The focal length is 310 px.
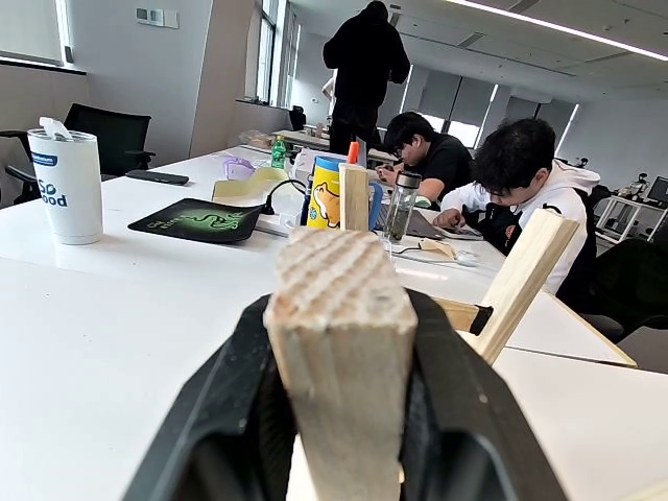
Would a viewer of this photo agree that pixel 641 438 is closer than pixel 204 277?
Yes

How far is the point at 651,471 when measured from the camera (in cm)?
32.5

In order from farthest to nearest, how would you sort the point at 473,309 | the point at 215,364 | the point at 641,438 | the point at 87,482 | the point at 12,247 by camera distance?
1. the point at 12,247
2. the point at 641,438
3. the point at 473,309
4. the point at 87,482
5. the point at 215,364

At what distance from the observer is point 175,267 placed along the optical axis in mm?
513

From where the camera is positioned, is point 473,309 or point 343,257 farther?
point 473,309

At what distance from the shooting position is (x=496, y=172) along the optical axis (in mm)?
878

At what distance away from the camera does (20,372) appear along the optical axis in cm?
29.0

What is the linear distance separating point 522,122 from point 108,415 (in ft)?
3.445

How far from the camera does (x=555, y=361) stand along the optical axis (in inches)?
18.92

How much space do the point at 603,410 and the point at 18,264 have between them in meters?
0.804

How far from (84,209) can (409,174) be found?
0.663 meters

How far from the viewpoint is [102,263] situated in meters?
0.483

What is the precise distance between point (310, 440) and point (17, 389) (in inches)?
13.79

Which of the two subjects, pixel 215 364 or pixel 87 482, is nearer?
pixel 215 364

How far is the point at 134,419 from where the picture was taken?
0.896 ft

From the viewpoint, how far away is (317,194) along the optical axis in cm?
53.4

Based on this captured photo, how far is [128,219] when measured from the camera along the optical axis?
0.648m

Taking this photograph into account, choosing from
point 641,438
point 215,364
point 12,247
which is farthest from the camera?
point 12,247

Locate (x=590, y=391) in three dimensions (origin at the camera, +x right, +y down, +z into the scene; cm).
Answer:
(33.7, 16.0, 42.8)

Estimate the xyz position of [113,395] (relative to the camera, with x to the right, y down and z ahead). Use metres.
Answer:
(-0.208, 0.110, 0.289)

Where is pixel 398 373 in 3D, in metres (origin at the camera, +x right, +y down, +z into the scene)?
(0.011, 0.019, 0.060)

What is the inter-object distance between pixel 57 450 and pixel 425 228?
3.194 feet

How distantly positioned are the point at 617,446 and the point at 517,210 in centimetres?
80.1
